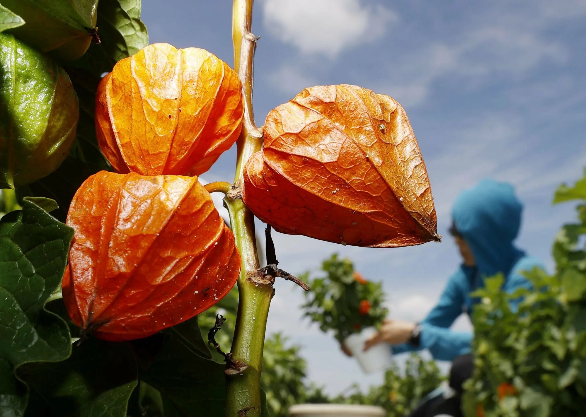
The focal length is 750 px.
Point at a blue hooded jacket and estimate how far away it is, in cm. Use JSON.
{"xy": [491, 258], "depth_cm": 239.0}
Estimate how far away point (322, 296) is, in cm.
224.9
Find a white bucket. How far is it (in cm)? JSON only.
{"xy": [370, 355], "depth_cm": 217.1}
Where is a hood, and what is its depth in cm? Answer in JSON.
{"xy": [489, 225], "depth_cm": 238.5}
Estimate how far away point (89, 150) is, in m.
0.991
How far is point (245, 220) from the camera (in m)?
0.943
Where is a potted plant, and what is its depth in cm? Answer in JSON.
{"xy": [348, 310], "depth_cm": 220.0}
